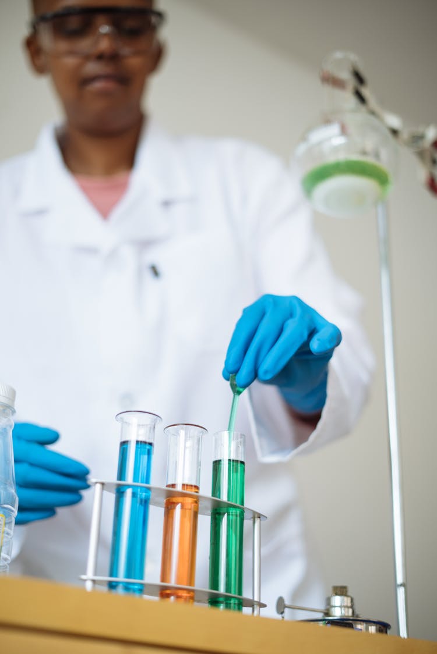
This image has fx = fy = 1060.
Operator: Estimate how far the test tube at (x=131, y=500) lies from the test tube with green liquid at (x=227, y=518) in the physical scene.
A: 8.6 cm
B: 18.6 cm
Robot: A
Operator: Estimate how far the test tube with orange liquid at (x=182, y=511) lies from the blue latex glove at (x=283, y=349) in the physical scene.
A: 92.9 cm
B: 47.0 cm
C: 23.8 cm
Robot: C
Operator: Estimate how far the metal stand rod at (x=393, y=425) lies from the point at (x=231, y=522) in the physical scene.
A: 36.0 cm
B: 61.1 cm
Robot: A
Operator: Estimate how far the point at (x=182, y=191) lies from the point at (x=108, y=63) in the physical scene.
A: 21.3 cm
B: 10.8 cm
C: 5.5 cm
D: 42.1 cm
Robot: A
Operator: I want to know how far the metal stand rod at (x=393, y=425) is from the camera.
A: 176.2 cm
B: 116.2 cm
C: 76.6 cm
D: 267.2 cm
Robot: B
